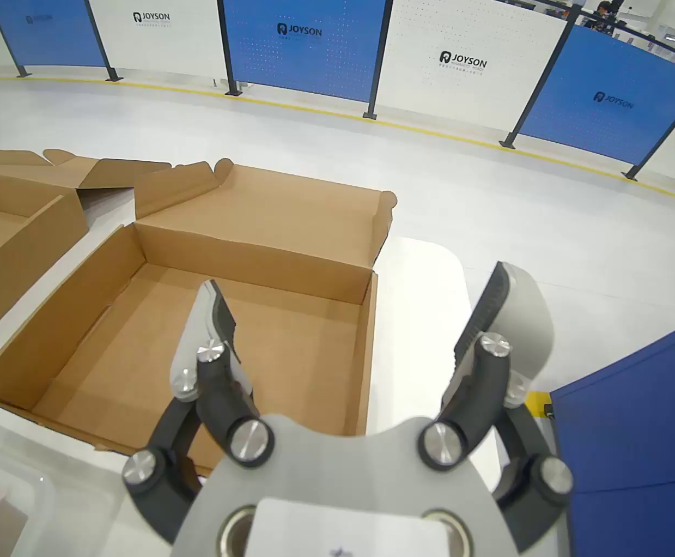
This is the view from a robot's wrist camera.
The distance between the camera and the surface at (201,28) comes out to 228 cm.
Along the camera's viewing axis, the surface at (486,24) is 192 cm out.
The picture puts the surface at (356,226) at a depth of 43 cm.
Weighing the surface at (213,103) against the surface at (261,322) for camera distance, the nearer is the surface at (261,322).
The distance between the lens and the surface at (555,160) is 263 cm.
The scene depth at the surface at (228,95) is 271 cm.
A straight line from the surface at (201,28) to the surface at (261,322) would be 340 cm long.
